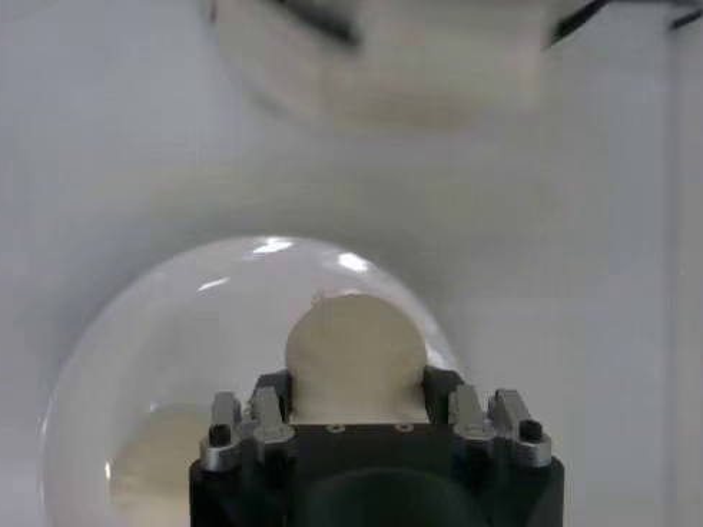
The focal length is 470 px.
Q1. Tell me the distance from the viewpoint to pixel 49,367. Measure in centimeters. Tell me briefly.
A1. 33.3 centimetres from the camera.

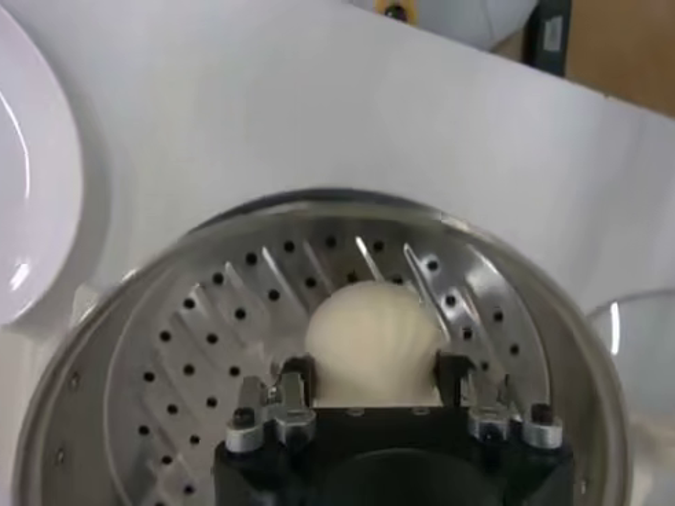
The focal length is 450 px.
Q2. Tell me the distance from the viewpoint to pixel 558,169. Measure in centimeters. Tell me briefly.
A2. 41.7 centimetres from the camera.

